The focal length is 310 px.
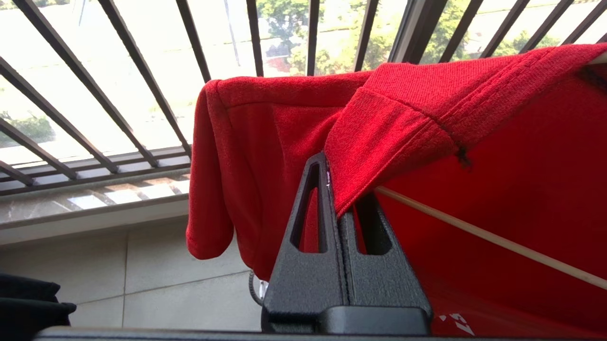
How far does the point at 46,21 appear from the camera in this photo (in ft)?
1.90

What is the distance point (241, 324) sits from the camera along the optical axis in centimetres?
114.9

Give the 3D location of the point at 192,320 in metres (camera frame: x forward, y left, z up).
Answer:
(1.150, 0.415, -0.548)

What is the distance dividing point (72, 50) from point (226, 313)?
968mm

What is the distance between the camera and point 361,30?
735 millimetres

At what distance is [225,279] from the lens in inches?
48.12

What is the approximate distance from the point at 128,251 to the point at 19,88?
768mm

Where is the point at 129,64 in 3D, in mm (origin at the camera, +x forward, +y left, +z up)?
(700, 397, 254)

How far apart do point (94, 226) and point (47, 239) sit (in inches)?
10.42

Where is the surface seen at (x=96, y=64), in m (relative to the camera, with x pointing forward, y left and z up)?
(0.684, 0.463, 0.249)

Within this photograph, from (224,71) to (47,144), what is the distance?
59.4 cm

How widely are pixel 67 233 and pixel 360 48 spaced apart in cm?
123.2

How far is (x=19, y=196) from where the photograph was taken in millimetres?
1037

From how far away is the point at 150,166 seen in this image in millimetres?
1039

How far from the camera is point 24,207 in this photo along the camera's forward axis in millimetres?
1028

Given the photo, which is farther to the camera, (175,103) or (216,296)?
(216,296)

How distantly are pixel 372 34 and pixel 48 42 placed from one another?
70.1cm

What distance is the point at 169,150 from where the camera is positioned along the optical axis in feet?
3.34

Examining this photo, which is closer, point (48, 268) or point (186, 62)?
point (186, 62)

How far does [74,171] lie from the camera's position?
1.01m
